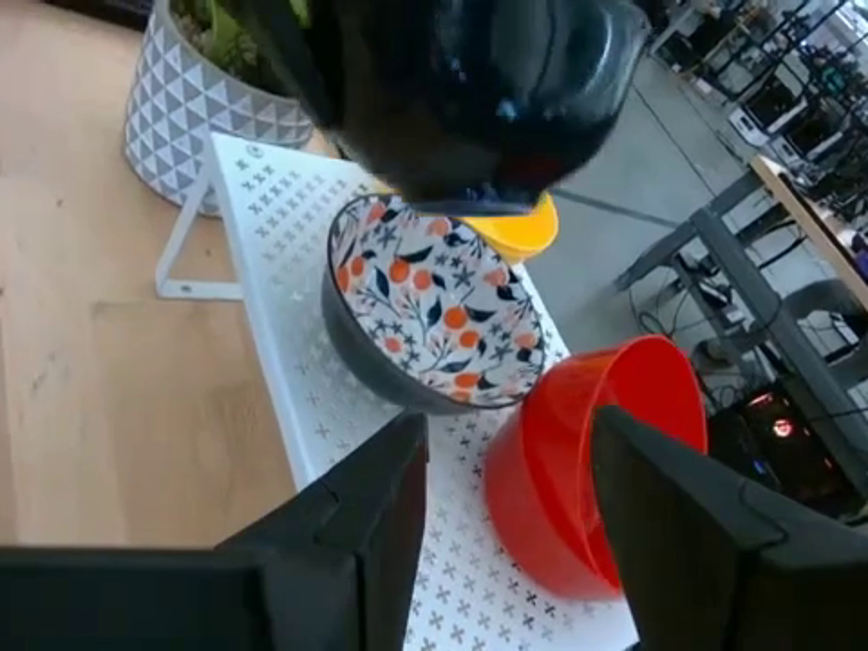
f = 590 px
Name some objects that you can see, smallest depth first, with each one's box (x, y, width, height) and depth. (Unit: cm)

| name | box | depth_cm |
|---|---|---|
| red cup | [485, 336, 222, 264] | 24.6 |
| floral patterned bowl | [322, 195, 222, 219] | 32.1 |
| yellow cup | [461, 193, 98, 71] | 37.0 |
| patterned plant pot | [125, 0, 188, 206] | 39.1 |

